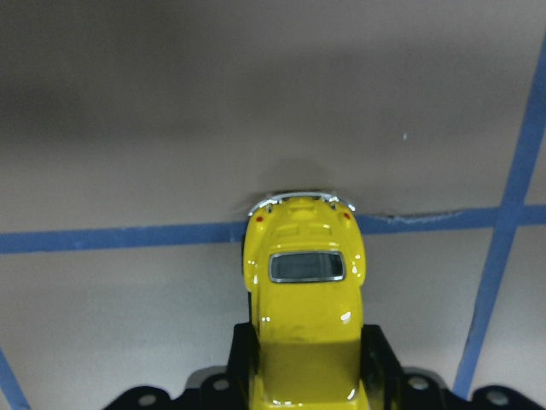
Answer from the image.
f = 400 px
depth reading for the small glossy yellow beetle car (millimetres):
136
